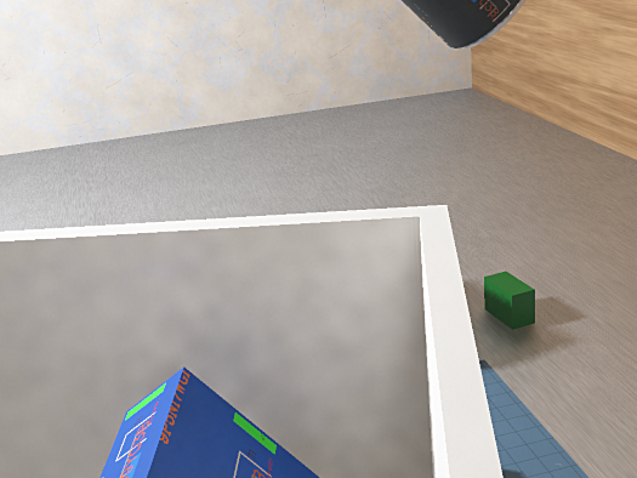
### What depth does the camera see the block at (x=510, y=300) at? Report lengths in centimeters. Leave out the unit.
72.7

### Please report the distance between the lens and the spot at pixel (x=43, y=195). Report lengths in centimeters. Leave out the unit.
121.1

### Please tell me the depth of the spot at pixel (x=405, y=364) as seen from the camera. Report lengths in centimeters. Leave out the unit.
41.6

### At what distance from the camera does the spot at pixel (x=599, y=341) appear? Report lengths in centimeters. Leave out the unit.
70.3

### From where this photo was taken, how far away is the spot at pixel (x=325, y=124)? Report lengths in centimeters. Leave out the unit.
144.7

